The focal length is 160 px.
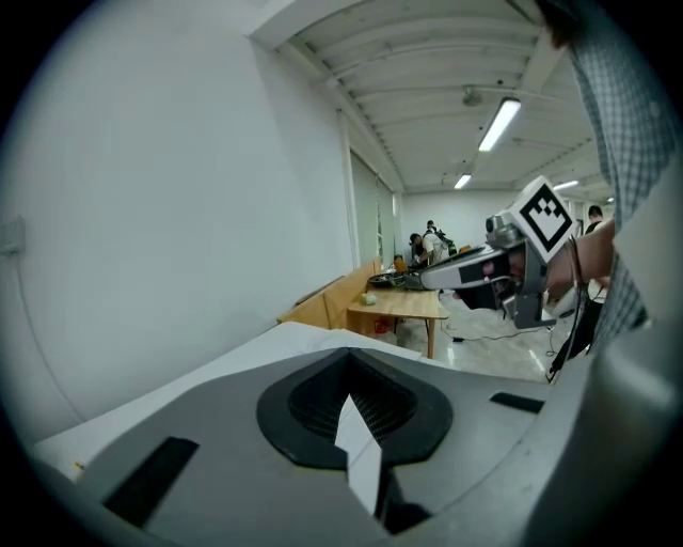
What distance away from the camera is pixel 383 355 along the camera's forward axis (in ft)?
0.32

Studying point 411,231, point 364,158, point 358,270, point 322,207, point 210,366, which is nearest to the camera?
point 210,366

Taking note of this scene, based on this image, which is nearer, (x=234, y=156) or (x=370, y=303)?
(x=234, y=156)

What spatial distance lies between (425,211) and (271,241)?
4.82 m

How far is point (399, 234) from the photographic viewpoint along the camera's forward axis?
4701 mm

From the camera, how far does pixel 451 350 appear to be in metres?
1.61

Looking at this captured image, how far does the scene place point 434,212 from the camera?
4.21 metres

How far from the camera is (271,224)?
742 millimetres

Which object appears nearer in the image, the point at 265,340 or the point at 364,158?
the point at 265,340

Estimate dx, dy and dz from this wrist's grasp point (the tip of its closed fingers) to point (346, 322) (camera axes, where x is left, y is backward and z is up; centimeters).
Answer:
(-0.9, -121.2, -37.5)

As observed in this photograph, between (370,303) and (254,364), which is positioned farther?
(370,303)

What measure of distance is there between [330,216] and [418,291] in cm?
113.9

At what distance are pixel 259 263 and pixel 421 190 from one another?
507.8cm

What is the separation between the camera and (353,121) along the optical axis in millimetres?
1480

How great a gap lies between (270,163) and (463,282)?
931mm

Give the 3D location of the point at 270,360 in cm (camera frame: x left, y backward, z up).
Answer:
(20.7, -39.7, -25.1)

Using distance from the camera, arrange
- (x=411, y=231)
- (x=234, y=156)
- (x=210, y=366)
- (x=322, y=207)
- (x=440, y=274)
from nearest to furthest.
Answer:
1. (x=440, y=274)
2. (x=210, y=366)
3. (x=234, y=156)
4. (x=322, y=207)
5. (x=411, y=231)

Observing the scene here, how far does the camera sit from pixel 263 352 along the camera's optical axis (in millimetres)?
433

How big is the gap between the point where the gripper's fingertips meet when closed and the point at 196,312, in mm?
628

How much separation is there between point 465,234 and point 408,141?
3.14 metres

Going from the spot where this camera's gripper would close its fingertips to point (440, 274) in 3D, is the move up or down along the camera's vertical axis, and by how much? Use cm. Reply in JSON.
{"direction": "up", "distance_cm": 5.0}

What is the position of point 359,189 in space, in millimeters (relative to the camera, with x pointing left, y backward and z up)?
(-227, -2308, 1254)

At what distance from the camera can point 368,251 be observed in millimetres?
2789

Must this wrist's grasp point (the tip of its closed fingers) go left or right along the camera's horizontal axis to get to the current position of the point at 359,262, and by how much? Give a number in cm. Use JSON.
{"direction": "right", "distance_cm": 15.0}

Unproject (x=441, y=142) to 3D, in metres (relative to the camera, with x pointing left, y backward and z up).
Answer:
(-1.672, -2.086, 2.224)

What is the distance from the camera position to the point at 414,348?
182.0 centimetres

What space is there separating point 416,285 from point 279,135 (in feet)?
5.53
